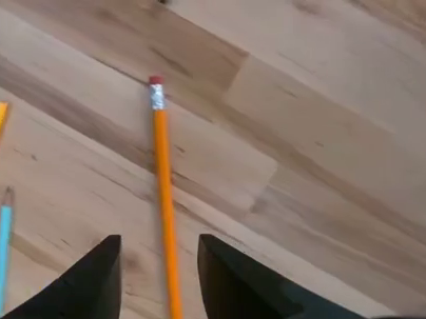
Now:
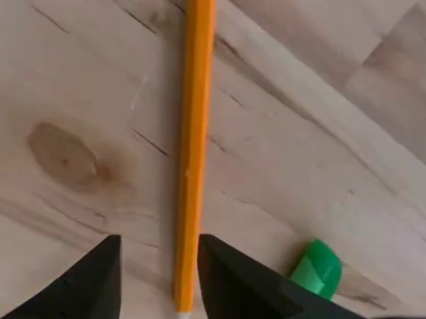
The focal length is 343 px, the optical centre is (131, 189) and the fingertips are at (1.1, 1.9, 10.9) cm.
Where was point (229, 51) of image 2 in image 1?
[184, 209]
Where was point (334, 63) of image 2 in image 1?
[233, 210]
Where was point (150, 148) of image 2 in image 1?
[151, 253]
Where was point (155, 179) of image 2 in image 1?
[155, 267]
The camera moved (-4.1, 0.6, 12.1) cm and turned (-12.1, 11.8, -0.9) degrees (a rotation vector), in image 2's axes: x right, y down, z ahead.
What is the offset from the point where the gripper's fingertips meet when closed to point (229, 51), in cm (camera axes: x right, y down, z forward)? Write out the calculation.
In image 1: (184, 209)
Lens distortion: small
With the camera's turn undone = (184, 209) rotated by (12.1, -11.8, 0.9) degrees = (113, 136)
Disparity in x = 113 - 229 = -116 px
Pixels from centre = 113 - 131 = -18 px
Depth = (focal length × move right - pixels from centre × move ahead) / disparity = (343 × (-4.1) - (-18) × 12.1) / (-116) = (-1406.3 - (-217.8)) / (-116) = -1188.5 / (-116) = 10.2 cm
Right of the camera = (x - centre x) × depth / focal length = (229 - 131) × 10.2 / 343 = 2.9 cm
Down from the camera = (y - centre y) × depth / focal length = (51 - 189) × 10.2 / 343 = -4.1 cm
From the fingertips = (right, down, depth) - fingertips = (2.9, -4.1, 10.2) - (1.1, 1.9, 10.9) = (1.8, -6.0, -0.7) cm
Is that point where the fingertips would close? no
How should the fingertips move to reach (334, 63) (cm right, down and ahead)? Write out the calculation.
In image 1: (233, 210)
Lens distortion: small
With the camera's turn undone = (233, 210) rotated by (12.1, -11.8, 0.9) degrees = (160, 139)
Disparity in x = 160 - 334 = -174 px
Pixels from centre = 160 - 131 = 29 px
Depth = (focal length × move right - pixels from centre × move ahead) / disparity = (343 × (-4.1) - 29 × 12.1) / (-174) = (-1406.3 - 350.9) / (-174) = -1757.2 / (-174) = 10.1 cm
Right of the camera ≈ 6.1 cm
Down from the camera ≈ -3.8 cm
From the fingertips = (right, down, depth) - fingertips = (6.1, -3.8, 10.1) - (1.1, 1.9, 10.9) = (5.0, -5.7, -0.8) cm
Is that point where the fingertips would close? no
